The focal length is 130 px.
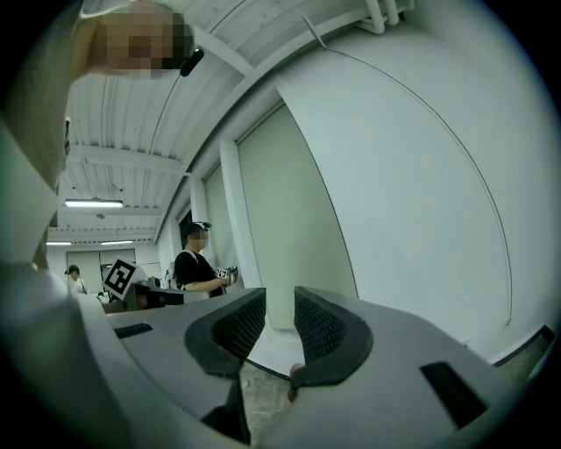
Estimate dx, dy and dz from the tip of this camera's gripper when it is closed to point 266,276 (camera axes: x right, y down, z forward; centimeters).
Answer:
(-10.7, 45.3, 111.7)

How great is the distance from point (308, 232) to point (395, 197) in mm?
620

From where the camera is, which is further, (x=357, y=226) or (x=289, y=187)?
(x=289, y=187)

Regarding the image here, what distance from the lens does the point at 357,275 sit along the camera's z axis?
1.937ft

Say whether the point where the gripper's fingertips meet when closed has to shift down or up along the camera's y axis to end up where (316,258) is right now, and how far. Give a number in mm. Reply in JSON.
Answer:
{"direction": "down", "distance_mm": 203}

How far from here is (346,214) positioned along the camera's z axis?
632 mm

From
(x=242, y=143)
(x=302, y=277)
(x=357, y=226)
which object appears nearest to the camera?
(x=357, y=226)

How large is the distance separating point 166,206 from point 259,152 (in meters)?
2.756

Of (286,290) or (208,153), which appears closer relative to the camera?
(286,290)

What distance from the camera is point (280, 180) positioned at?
3.751ft

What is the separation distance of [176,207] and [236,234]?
2.483 m

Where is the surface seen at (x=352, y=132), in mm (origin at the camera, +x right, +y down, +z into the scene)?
(410, -500, 590)

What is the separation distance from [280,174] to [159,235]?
17.848 ft

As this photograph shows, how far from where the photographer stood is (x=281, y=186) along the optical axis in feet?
3.717

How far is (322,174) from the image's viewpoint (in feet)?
2.325

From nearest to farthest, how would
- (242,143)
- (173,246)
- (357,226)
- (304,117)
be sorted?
(357,226) < (304,117) < (242,143) < (173,246)

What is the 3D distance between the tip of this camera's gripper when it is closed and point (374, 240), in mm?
644

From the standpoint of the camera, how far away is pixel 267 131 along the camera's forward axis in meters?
1.232

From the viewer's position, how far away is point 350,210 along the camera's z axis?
0.621 meters

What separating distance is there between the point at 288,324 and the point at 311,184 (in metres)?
1.245

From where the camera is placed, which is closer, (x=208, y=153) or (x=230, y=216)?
(x=230, y=216)

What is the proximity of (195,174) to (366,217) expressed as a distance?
2.301 meters

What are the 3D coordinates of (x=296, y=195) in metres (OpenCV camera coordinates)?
(0.151, -0.231, 1.049)

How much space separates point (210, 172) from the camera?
6.118 feet

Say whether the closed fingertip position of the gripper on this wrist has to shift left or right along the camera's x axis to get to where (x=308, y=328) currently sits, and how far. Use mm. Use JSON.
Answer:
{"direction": "right", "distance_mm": 30}

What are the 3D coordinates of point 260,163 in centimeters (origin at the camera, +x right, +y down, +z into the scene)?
(-17.5, -61.5, 128.1)

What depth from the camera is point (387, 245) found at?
1.677ft
